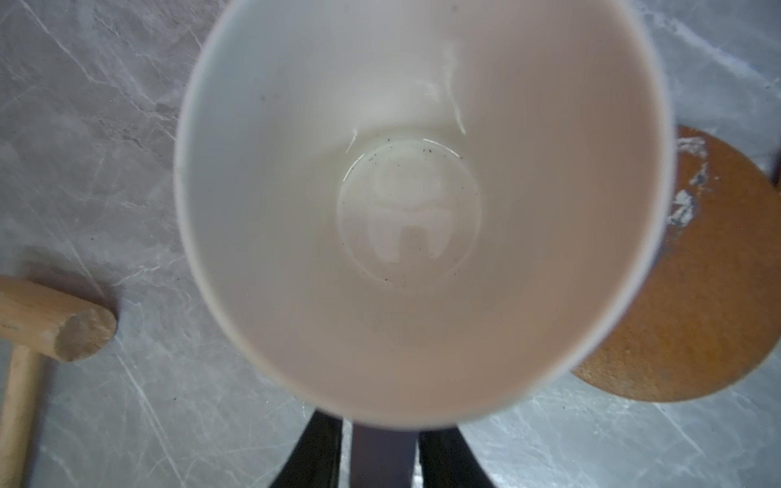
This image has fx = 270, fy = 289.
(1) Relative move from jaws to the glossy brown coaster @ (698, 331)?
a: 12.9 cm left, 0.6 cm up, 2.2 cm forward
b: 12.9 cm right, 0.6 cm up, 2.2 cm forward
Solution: b
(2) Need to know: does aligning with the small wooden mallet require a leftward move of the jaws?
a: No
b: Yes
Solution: b
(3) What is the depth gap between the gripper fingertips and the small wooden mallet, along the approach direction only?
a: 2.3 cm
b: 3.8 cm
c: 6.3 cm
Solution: b
